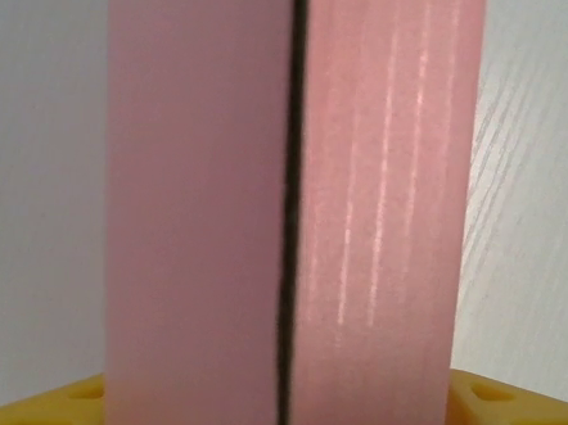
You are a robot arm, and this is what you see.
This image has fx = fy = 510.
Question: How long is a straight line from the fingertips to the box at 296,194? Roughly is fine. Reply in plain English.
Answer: Measured from the fingertips, the box at 296,194 is 2 in away.

